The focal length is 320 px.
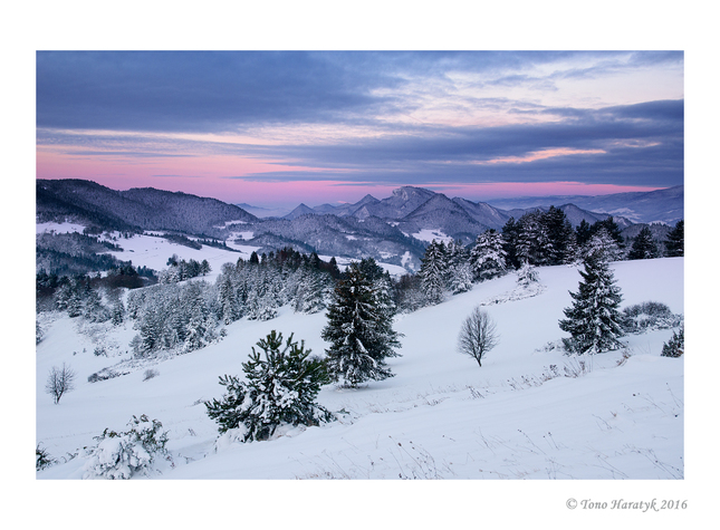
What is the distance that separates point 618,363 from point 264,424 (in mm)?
9053

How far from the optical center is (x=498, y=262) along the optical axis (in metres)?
49.6

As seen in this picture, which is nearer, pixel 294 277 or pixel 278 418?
pixel 278 418

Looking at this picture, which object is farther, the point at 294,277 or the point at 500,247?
the point at 294,277

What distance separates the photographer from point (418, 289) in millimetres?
56938

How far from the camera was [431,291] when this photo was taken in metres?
48.9

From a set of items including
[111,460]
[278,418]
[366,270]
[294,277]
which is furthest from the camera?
[294,277]

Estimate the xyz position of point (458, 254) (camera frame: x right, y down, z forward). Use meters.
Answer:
(17.07, -1.75, 56.19)

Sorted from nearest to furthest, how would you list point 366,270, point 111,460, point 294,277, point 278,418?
point 111,460 → point 278,418 → point 366,270 → point 294,277

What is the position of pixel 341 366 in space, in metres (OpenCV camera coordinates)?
(-0.94, 5.05, 16.08)

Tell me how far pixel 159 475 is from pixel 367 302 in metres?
11.9

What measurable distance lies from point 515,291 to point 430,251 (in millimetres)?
15210

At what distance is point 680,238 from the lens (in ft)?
132

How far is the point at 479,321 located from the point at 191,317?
143 ft

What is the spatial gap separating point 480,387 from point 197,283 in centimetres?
6446

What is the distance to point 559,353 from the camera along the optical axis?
53.8ft

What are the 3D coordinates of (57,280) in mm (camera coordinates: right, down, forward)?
(-73380, 3791, 78438)

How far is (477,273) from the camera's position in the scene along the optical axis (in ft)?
171

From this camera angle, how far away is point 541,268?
45156mm

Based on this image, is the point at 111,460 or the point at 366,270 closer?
the point at 111,460

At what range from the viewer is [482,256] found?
5053 cm

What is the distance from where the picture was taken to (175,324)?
50125mm

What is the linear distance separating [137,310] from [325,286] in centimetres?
4314
